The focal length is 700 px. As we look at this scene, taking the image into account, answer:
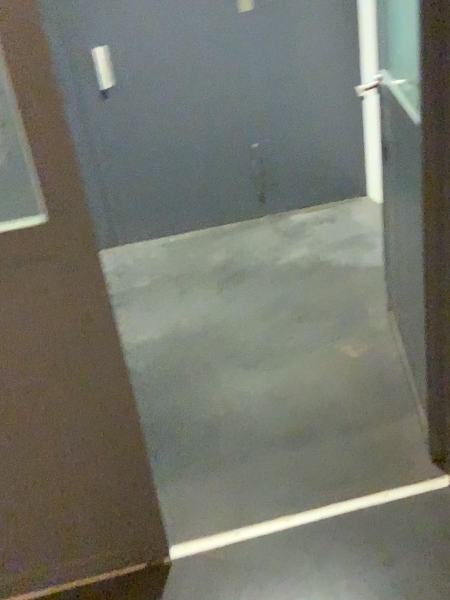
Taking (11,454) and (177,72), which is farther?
(177,72)

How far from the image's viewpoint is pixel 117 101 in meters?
3.73

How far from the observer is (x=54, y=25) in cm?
350

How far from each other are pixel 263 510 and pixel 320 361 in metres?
0.78

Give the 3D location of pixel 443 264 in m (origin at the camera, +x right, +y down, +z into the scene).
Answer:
(0.59, -0.09, 1.87)

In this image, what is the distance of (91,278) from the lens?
5.28 feet

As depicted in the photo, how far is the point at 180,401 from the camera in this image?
2639 millimetres

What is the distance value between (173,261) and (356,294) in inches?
41.5

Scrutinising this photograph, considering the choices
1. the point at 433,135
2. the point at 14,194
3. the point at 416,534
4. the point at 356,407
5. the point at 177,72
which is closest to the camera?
the point at 14,194

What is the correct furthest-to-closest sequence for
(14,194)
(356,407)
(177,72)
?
(177,72)
(356,407)
(14,194)

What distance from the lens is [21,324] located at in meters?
1.64

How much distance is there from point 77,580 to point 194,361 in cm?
105

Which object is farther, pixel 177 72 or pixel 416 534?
pixel 177 72

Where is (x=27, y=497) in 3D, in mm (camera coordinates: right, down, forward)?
(-508, 508, 1865)

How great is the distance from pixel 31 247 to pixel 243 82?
2.54 m

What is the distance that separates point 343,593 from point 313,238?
2239 mm

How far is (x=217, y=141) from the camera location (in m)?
3.93

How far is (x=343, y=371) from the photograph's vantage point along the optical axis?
8.69 ft

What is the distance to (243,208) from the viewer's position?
13.5 ft

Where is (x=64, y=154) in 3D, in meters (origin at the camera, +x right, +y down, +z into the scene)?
(-0.34, -0.30, 1.47)

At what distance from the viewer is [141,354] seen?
2.95 metres

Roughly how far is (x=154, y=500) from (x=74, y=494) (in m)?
0.24

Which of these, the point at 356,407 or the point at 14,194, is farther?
the point at 356,407
